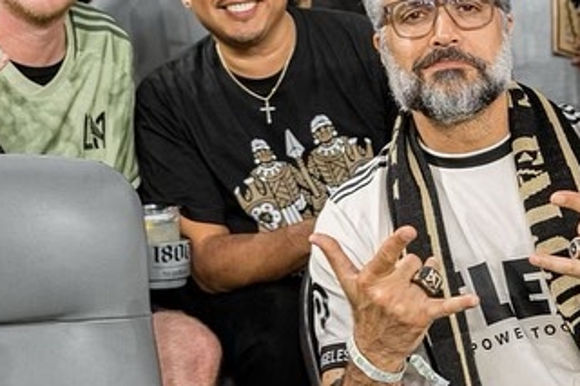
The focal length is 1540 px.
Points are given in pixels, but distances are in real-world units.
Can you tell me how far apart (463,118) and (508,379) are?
40 centimetres

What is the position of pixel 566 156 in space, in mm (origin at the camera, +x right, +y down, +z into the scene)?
(422, -55, 2347)

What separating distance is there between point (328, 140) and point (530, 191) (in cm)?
77

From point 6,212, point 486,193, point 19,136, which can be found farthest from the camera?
point 19,136

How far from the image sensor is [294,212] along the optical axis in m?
2.96

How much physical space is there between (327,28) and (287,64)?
0.48ft

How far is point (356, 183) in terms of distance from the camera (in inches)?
95.5

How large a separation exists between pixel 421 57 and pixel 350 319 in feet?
1.41

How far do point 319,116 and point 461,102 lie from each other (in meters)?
0.74

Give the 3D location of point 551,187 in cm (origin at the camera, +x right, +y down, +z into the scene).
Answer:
(39, -1, 231)

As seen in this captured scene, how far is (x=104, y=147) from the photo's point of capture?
2965 mm

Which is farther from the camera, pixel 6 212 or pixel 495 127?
pixel 495 127

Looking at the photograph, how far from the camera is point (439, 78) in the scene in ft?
7.68

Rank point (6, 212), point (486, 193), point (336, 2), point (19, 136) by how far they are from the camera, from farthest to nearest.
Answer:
point (336, 2) > point (19, 136) > point (486, 193) > point (6, 212)

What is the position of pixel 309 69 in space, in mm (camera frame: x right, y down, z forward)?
(39, -249, 3098)

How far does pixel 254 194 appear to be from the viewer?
117 inches

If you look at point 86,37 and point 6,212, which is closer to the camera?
point 6,212

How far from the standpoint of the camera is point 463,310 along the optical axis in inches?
84.6

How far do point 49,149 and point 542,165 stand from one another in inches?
40.0

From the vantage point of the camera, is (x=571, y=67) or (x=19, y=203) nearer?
(x=19, y=203)

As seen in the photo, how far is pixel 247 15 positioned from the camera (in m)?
3.04

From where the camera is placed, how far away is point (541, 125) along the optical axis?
239 cm

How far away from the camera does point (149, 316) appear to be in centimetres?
209
